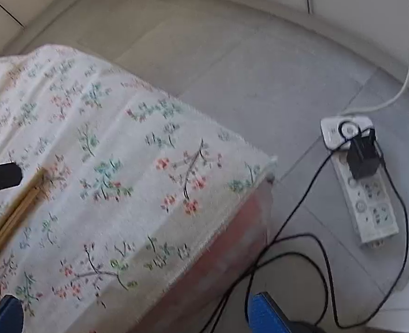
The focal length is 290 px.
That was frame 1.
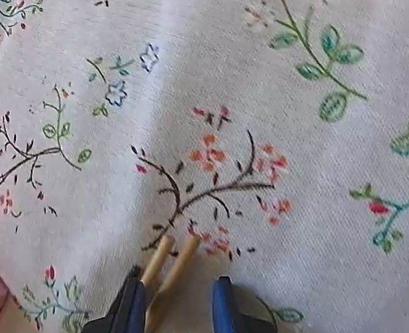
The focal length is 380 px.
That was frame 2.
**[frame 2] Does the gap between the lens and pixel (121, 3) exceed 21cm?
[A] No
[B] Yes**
A

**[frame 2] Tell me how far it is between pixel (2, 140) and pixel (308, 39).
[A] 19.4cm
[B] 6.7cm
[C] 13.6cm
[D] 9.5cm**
C

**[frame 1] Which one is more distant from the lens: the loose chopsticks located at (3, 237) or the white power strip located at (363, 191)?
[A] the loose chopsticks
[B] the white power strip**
B

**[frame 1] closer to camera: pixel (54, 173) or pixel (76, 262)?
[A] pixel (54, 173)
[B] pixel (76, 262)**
B

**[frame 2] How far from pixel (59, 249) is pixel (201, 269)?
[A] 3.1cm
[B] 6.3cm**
B

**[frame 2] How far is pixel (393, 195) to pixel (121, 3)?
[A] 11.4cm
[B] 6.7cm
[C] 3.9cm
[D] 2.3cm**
A

